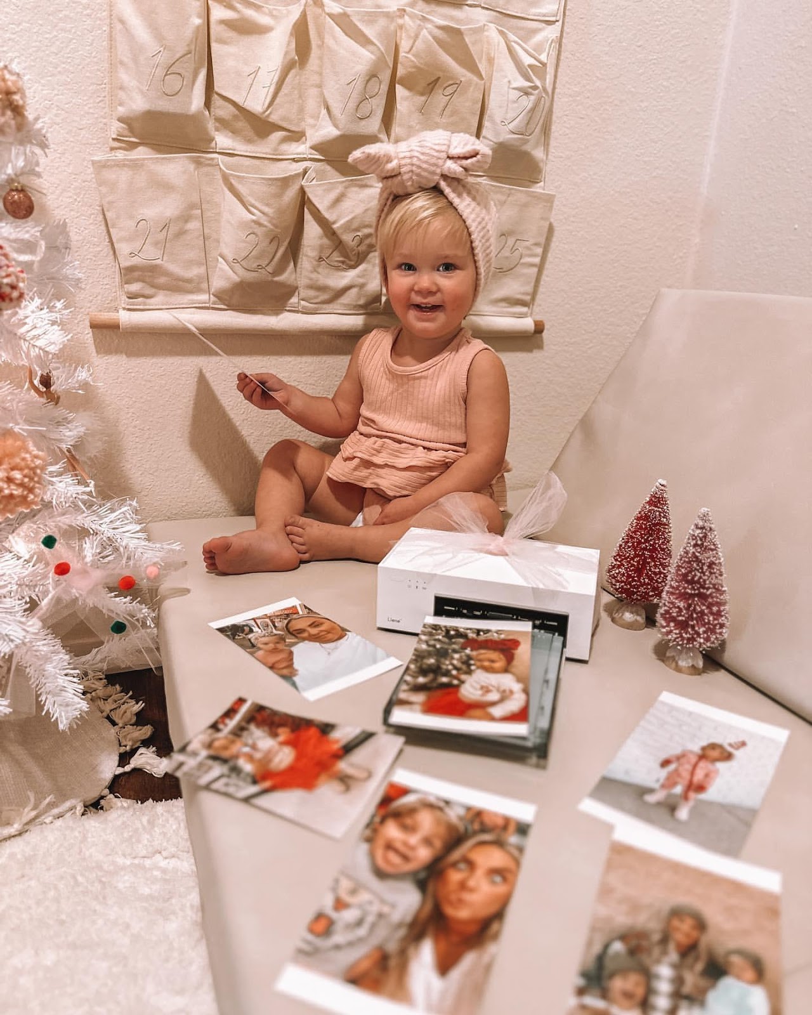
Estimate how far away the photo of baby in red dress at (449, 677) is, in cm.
79.5
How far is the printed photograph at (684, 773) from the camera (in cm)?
71.9
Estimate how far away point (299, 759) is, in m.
0.70
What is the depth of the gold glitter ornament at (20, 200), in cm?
90.8
